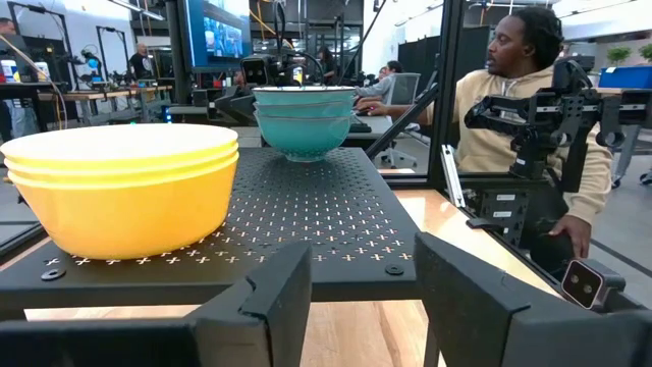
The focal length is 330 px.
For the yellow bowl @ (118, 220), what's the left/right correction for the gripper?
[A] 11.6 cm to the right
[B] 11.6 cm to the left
B
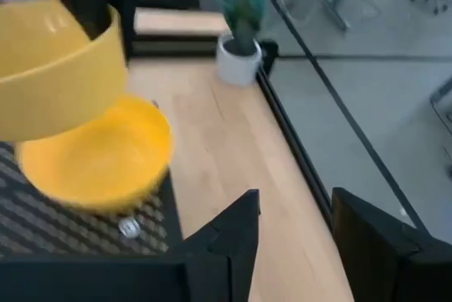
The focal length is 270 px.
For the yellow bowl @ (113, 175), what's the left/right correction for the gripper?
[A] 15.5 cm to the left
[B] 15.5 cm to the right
A
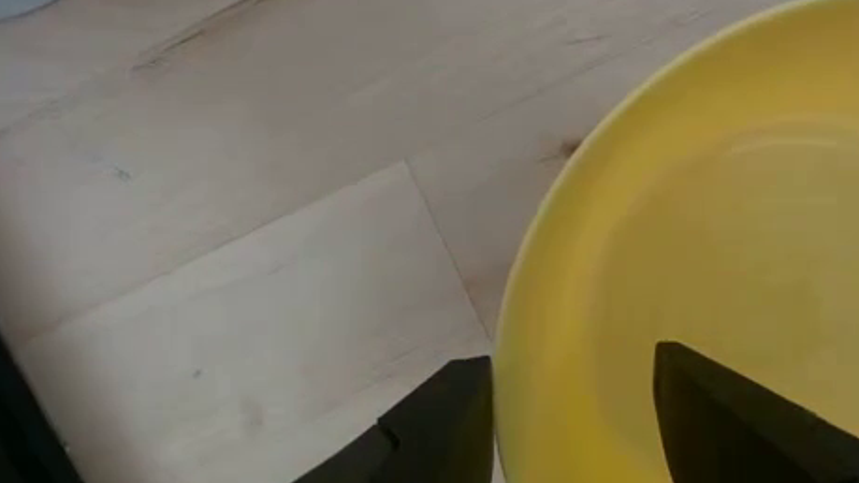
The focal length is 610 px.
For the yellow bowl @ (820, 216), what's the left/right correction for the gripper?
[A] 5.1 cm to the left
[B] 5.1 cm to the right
B
